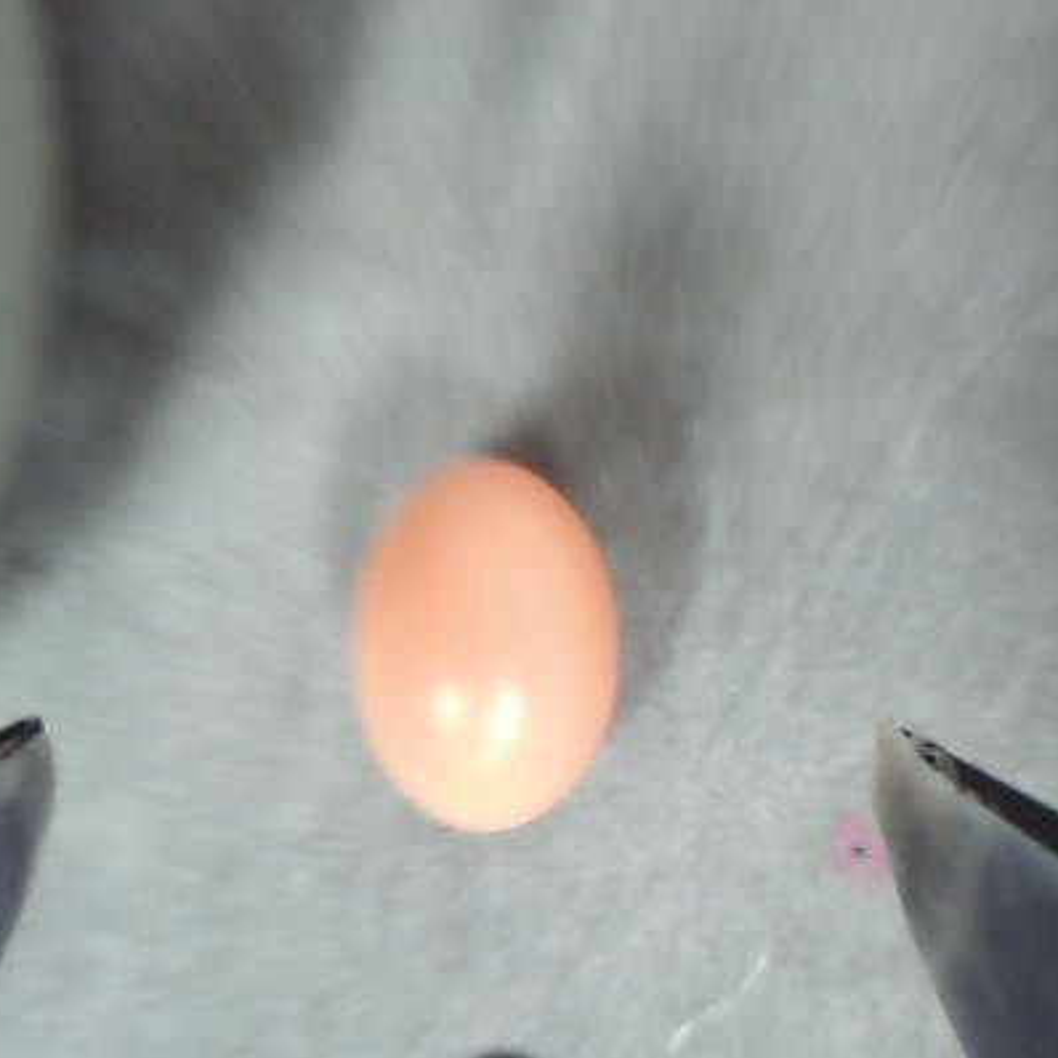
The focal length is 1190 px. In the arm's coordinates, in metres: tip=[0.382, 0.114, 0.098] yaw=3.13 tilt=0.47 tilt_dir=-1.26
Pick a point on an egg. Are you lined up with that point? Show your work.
Egg: at (482, 639)
Going straight down, the gripper lands at: (536, 719)
Offset right in the picture: about -0.008 m
Offset up in the picture: about 0.012 m
Picture right, in the arm's axes = (cos(yaw), sin(yaw)) = (cos(3.13), sin(3.13)) = (-1.000, 0.012)
Picture up, in the arm's axes = (-sin(yaw), cos(yaw)) = (-0.012, -1.000)
Move = offset right * picture right + offset up * picture up = -0.008 * (-1.000, 0.012) + 0.012 * (-0.012, -1.000) = (0.008, -0.012) m
New position = tip + move = (0.382, 0.114) + (0.008, -0.012) = (0.390, 0.102) m
Length of the move = sqrt(0.008^2 + (-0.012)^2) = 0.014 m
Lined up (within 0.02 m)? 0.014 < 0.02, so yes
